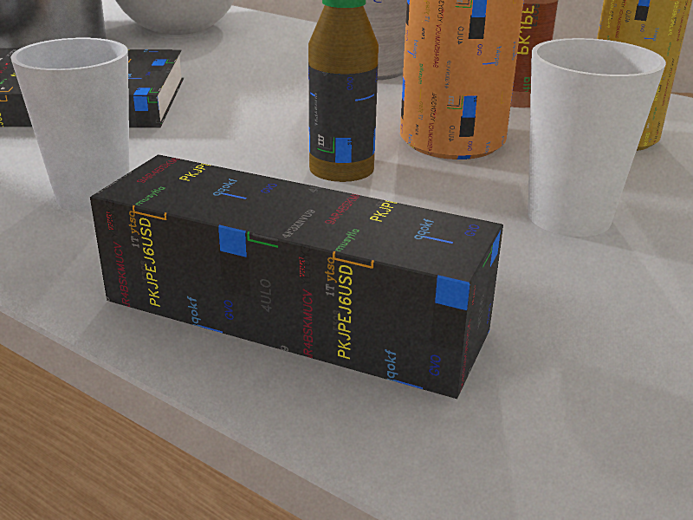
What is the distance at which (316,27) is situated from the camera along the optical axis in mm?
551

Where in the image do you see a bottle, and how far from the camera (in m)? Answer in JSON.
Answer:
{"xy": [342, 93], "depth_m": 0.554}

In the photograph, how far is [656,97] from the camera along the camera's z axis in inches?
24.38

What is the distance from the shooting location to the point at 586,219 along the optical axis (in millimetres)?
514

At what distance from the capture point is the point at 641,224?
21.17 inches

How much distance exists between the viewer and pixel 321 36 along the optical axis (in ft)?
1.78

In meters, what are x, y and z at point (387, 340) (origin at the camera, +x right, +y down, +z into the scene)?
(0.020, 0.038, 0.381)

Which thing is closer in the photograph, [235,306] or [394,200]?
[235,306]

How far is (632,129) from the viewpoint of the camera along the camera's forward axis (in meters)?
0.48

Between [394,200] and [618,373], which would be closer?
[618,373]

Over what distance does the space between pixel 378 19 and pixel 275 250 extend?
1.433 feet

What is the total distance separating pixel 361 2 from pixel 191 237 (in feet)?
0.75

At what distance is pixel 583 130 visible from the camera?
478 millimetres

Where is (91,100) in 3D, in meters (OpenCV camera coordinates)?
(-0.158, -0.099, 0.499)

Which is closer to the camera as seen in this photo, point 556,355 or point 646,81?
point 556,355

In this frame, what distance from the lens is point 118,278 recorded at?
1.430ft

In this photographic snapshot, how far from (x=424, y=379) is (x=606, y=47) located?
271mm

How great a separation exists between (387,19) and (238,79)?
155 millimetres
